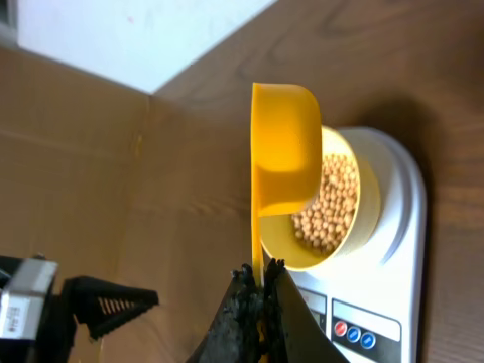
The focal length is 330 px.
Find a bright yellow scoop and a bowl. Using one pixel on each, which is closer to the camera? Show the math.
Bright yellow scoop: pixel (285, 112), depth ≈ 11.9 cm
Bowl: pixel (282, 246), depth ≈ 29.6 cm
Comparison: 11.9 < 29.6
Closer: bright yellow scoop
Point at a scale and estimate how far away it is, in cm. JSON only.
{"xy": [361, 290], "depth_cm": 27.5}
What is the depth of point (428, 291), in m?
0.253
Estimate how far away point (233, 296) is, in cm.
8.2
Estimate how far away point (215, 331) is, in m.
0.068
